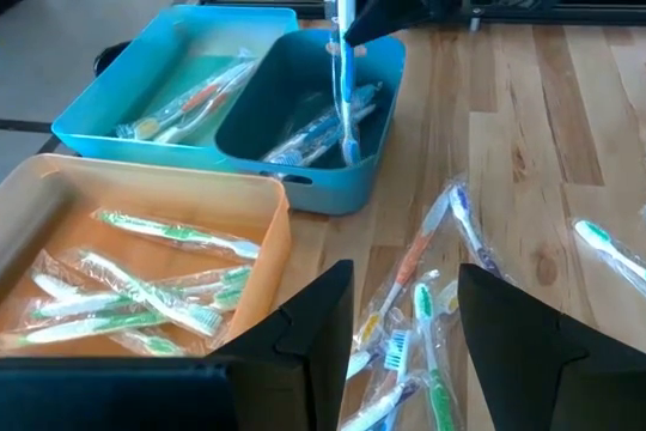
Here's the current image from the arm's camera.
L/R offset from the jaws to the blue toothbrush near (345, 89) (m; count right as positive): -0.034
the blue toothbrush near (345, 89) offset from fingertips along pointing direction (m): 0.250
Gripper-view vertical move to the blue toothbrush near (345, 89): up
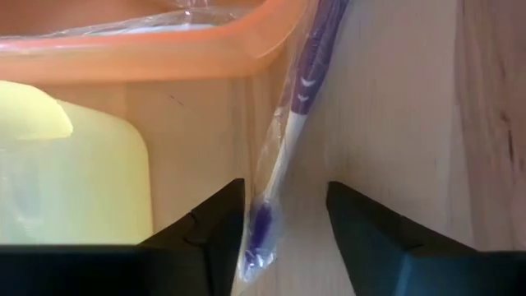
L/R offset from the jaws to the orange bin near (164, 57) (m; positive means right): -0.047
the orange bin near (164, 57) offset from fingertips along pointing direction (m): 0.006
Gripper-view vertical move to the orange bin near (164, 57): up
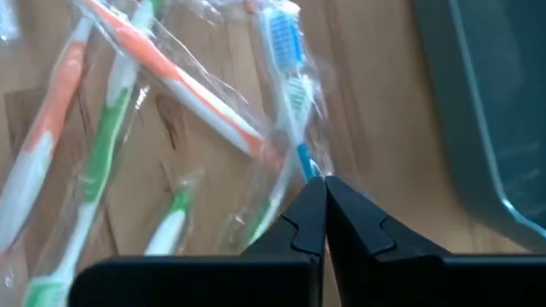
L/R offset from the jaws to the blue-bristled toothbrush near (285, 66) (m; positive means right): -0.018
the blue-bristled toothbrush near (285, 66) offset from fingertips along pointing direction (m): 0.068
Gripper-view vertical move to the blue-bristled toothbrush near (285, 66): up
